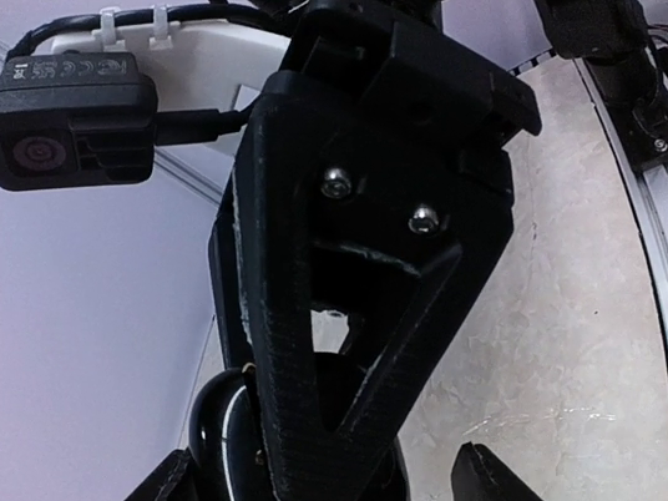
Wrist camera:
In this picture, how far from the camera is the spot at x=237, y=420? 0.09 m.
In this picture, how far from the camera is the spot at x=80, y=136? 0.09 m.
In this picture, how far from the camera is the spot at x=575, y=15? 0.28 m.
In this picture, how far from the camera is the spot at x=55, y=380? 0.59 m.
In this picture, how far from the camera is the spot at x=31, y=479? 0.50 m.
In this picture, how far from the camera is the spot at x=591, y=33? 0.28 m.
